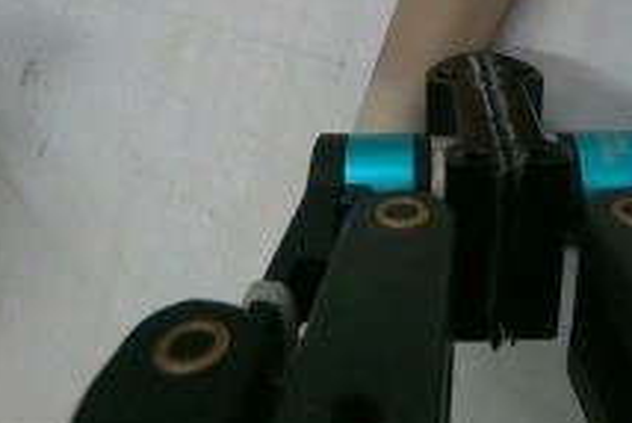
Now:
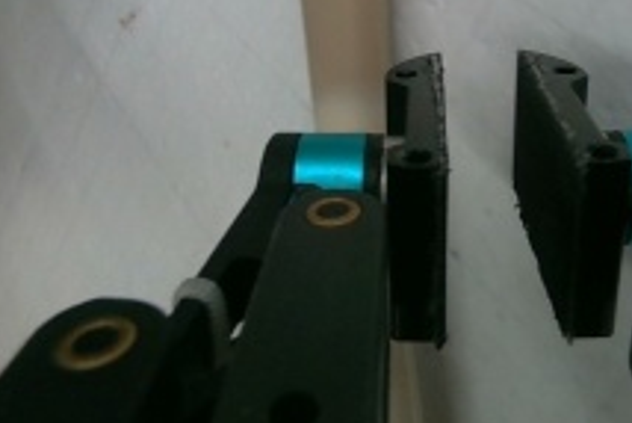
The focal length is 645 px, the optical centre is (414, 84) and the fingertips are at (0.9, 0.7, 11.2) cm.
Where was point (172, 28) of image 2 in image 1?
[66, 143]
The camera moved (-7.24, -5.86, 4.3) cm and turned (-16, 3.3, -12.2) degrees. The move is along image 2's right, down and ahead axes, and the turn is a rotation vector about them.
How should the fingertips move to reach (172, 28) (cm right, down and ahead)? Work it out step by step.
In image 1: (66, 143)
Lens distortion: small
Corrected for the turn = (66, 143) rotated by (16, -3.3, 12.2) degrees = (20, -124)
Disparity in x = 20 - 172 = -152 px
Pixels from centre = 20 - 414 = -394 px
Depth = (focal length * move right - pixels from centre * move ahead) / disparity = (645 * (-7.24) - (-394) * 4.3) / (-152) = (-4669.8 - (-1694.2)) / (-152) = -2975.6 / (-152) = 19.6 cm
Right of the camera = (x - centre x) * depth / focal length = (172 - 414) * 19.6 / 645 = -7.4 cm
Down from the camera = (y - centre y) * depth / focal length = (28 - 84) * 19.6 / 645 = -1.7 cm
Offset = (right, down, depth) - fingertips = (-7.4, -1.7, 19.6) - (0.9, 0.7, 11.2) = (-8.3, -2.4, 8.4) cm
Is that point where the fingertips would close? no
